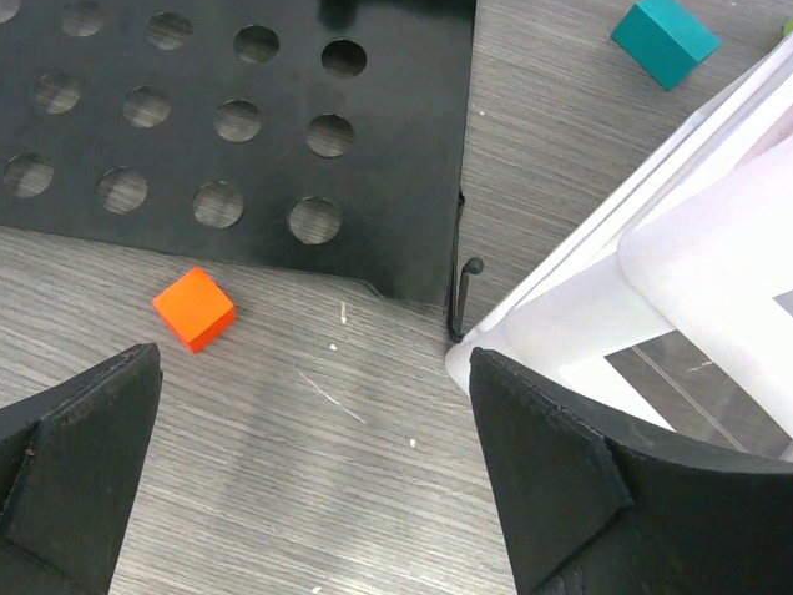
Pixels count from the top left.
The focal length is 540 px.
Question: If the orange cube at pixel column 192, row 304 were nudged slightly rightward in the image, would it get farther sideways from the teal cube at pixel column 662, row 34?
A: no B: yes
Answer: A

Question: From the camera's view, which side of the orange cube at pixel column 192, row 304 should I push, left or right, to slide it away from the teal cube at pixel column 662, row 34?
A: left B: right
Answer: B

